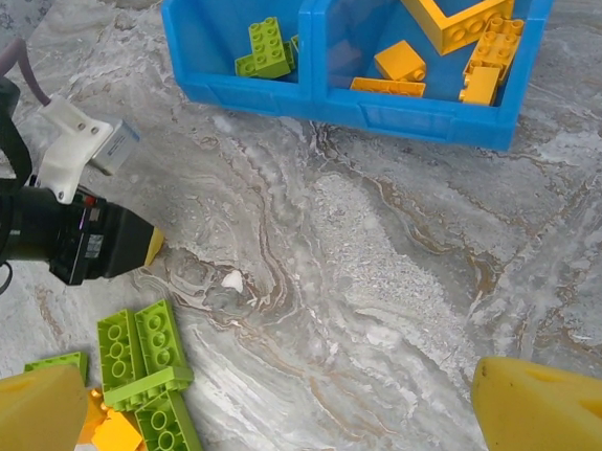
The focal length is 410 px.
Question: Going by the photo, to move the lime green brick at (175,450) to where the blue bin at (348,16) is, would you go right or left?
Answer: right

Question: If the lime green brick at (175,450) were slid to the blue bin at (348,16), which way would it move in the image, down or up?
Answer: up

